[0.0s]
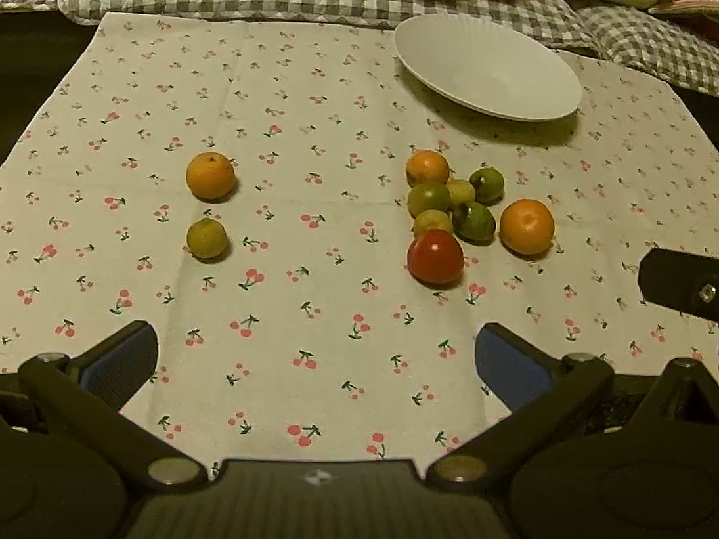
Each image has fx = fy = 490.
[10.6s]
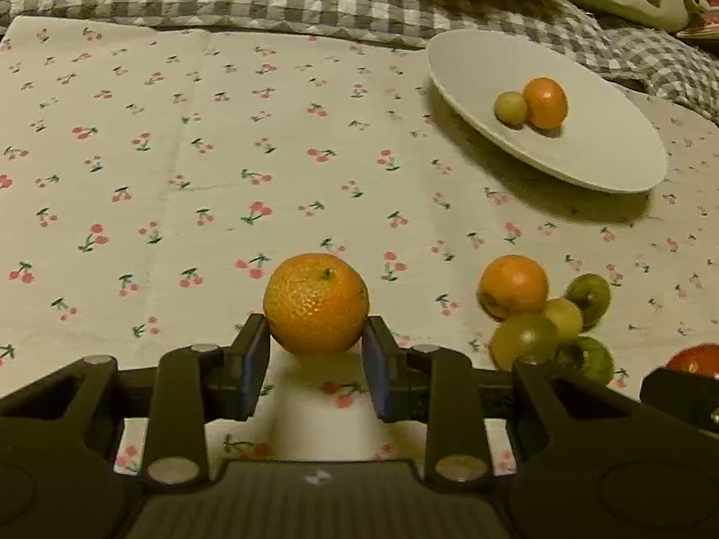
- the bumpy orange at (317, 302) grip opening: 1.3 inches
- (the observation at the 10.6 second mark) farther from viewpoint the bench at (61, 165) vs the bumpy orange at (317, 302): the bench
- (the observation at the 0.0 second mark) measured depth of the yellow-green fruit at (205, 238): 12.3 inches
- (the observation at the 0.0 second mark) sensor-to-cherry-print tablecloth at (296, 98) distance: 18.1 inches
